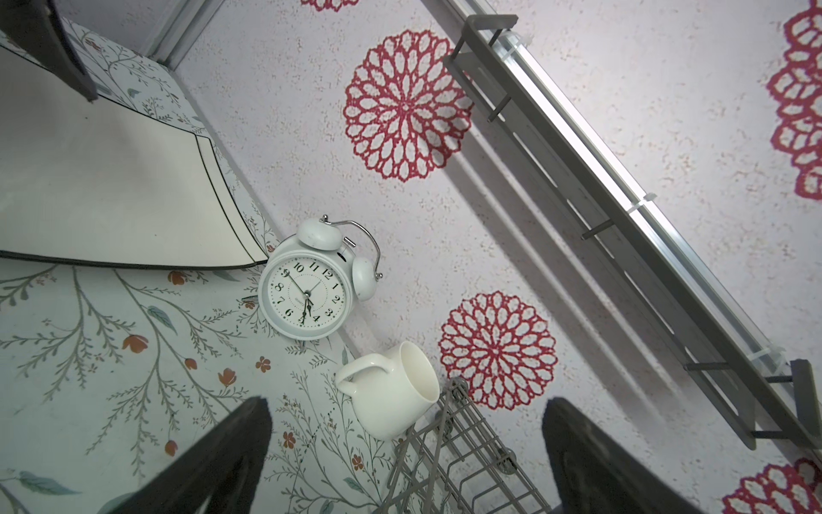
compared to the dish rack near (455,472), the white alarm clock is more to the left in this shot.
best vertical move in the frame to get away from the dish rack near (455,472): up
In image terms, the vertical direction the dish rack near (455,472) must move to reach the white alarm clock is up.
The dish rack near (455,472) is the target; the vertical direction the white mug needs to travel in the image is down.
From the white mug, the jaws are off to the right as seen in the photo.
